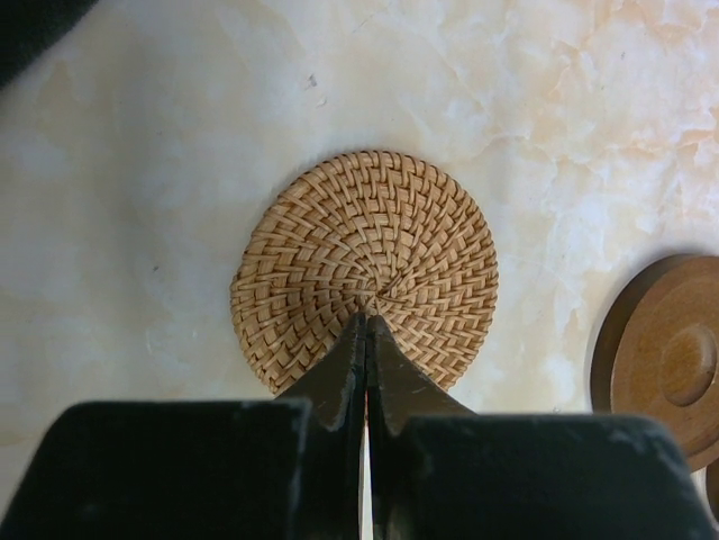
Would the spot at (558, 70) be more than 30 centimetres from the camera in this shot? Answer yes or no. No
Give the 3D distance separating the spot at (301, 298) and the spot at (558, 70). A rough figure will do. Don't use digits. Fourteen centimetres
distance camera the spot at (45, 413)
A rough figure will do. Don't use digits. Thirteen centimetres
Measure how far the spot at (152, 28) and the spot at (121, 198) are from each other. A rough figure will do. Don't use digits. Five centimetres
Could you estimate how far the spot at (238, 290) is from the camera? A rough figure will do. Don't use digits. Fourteen centimetres
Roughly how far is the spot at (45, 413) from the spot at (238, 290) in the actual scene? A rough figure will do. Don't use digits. Seven centimetres
